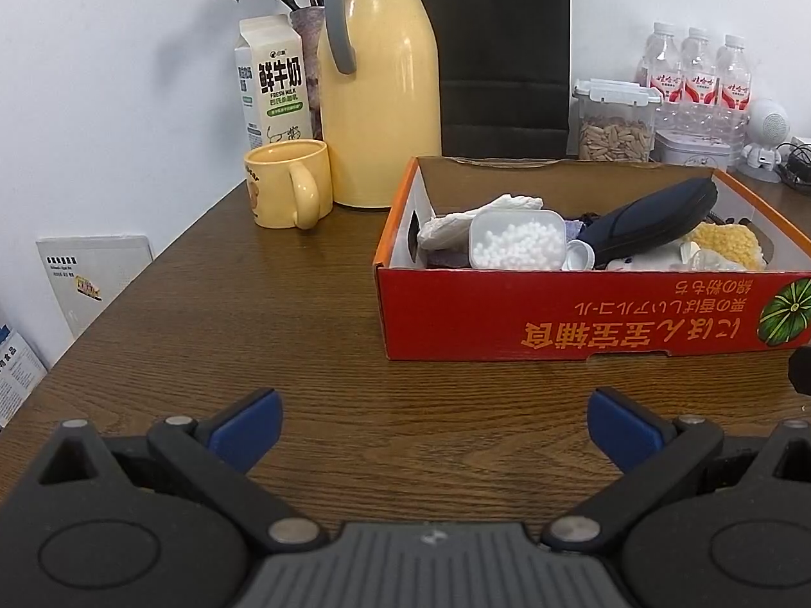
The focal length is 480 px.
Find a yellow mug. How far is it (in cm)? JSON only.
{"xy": [286, 185], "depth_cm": 47.3}
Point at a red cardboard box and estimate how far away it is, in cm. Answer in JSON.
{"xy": [575, 323], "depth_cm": 28.4}
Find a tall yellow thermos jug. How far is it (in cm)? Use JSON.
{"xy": [379, 88], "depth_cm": 47.4}
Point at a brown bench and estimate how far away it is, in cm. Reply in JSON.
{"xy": [324, 345], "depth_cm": 32.7}
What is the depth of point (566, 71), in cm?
56.8
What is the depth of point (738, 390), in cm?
26.4
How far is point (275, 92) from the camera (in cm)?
55.7
